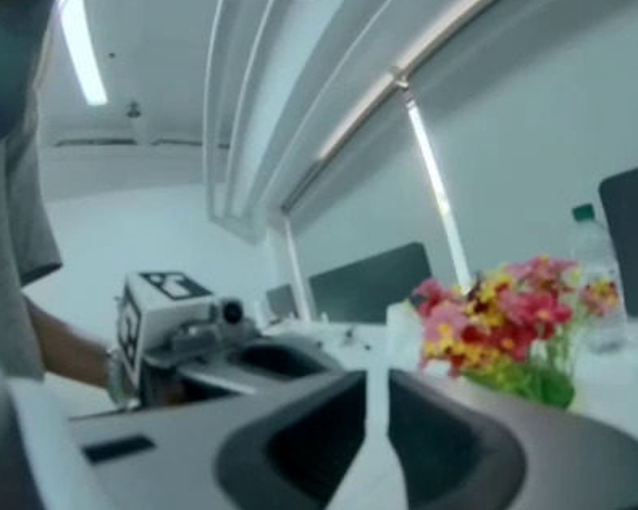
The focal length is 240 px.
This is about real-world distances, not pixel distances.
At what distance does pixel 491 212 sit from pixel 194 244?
10.652ft

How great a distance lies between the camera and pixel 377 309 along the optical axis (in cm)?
78.3

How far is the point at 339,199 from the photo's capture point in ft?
4.898

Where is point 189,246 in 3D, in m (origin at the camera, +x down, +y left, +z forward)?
(-0.112, 1.660, 3.065)

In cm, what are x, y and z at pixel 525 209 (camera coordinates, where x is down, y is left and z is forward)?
(-14.2, -60.4, 55.1)

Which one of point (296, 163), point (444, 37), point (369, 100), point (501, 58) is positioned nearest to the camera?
point (501, 58)

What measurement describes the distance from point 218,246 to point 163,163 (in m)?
1.463

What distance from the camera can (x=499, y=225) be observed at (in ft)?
2.088

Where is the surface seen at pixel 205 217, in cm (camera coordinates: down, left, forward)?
(-49.2, 150.2, 318.1)

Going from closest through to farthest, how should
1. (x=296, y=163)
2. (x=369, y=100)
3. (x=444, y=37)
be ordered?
(x=444, y=37) < (x=369, y=100) < (x=296, y=163)

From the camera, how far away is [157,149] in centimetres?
318.0

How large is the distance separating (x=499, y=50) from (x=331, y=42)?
2.573 feet

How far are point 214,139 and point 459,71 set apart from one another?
157.9cm

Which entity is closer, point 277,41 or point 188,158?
point 277,41

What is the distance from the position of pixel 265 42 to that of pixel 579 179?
4.443ft

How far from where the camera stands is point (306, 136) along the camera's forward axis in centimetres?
146.3

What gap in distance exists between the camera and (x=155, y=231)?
298.9cm

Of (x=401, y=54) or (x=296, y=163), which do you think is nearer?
(x=401, y=54)

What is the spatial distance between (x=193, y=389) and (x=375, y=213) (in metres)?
1.182

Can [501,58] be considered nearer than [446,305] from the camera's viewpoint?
No

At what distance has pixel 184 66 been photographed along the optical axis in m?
2.080

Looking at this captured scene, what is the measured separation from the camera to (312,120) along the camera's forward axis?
4.324 ft

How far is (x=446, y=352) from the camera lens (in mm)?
126
